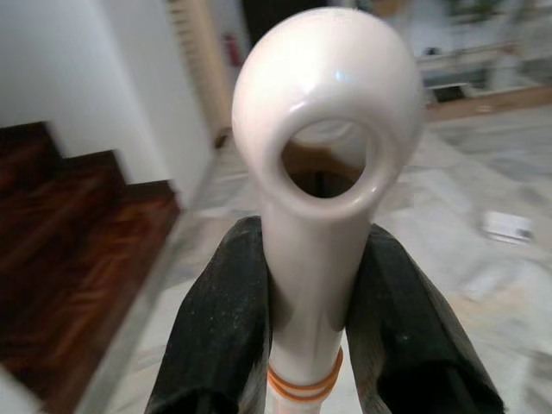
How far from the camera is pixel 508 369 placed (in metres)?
0.83

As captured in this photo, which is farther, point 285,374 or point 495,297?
point 495,297

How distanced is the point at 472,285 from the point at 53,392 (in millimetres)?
1093

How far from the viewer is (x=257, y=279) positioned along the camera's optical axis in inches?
2.58

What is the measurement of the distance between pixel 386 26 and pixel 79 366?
3.360 feet

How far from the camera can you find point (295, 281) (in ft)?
0.23

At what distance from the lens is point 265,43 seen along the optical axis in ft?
0.23

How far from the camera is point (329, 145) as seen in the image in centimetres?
6.4

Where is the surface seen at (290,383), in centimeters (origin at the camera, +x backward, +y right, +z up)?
(-9.9, 0.3, -5.0)

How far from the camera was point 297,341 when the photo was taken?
0.09m

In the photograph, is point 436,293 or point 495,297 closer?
point 436,293

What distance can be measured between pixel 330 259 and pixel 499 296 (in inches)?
43.04

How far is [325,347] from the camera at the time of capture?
88 millimetres

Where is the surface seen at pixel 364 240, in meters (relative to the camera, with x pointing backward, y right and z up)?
(-0.068, 0.016, -0.007)

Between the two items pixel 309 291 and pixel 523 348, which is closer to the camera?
pixel 309 291

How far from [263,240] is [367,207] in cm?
2.2

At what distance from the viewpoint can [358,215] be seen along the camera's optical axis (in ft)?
0.20
